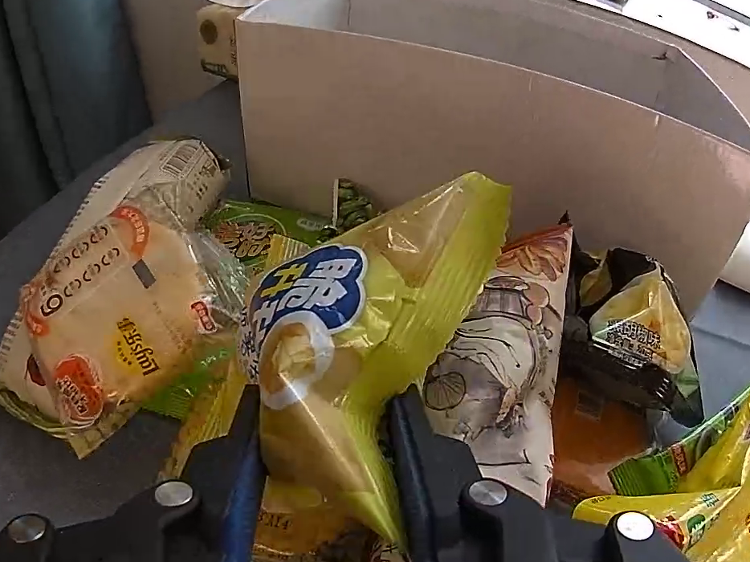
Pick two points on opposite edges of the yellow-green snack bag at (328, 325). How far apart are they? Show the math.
Actual size ≈ 4.6 cm
Endpoints: (252, 301), (434, 359)
Size in the image = √((434 - 252)² + (359 - 301)²) = 191 px
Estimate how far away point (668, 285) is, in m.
0.17
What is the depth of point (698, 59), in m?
0.34
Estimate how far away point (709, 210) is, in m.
0.18
